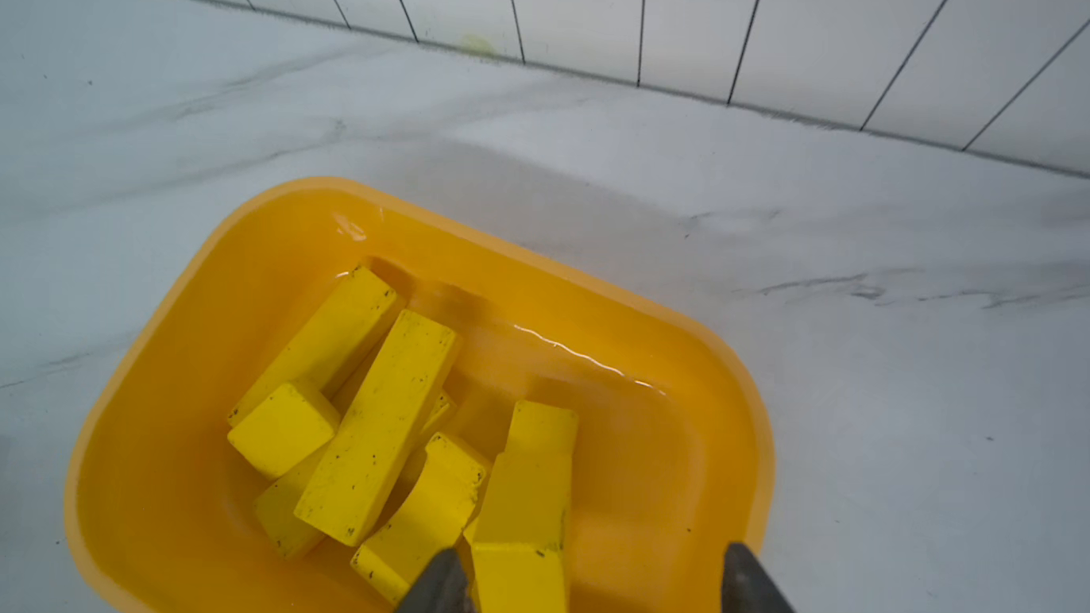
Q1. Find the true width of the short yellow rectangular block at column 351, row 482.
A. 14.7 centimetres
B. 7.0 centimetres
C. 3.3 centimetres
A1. C.

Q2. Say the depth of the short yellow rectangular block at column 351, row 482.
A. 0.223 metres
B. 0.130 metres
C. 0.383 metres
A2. A.

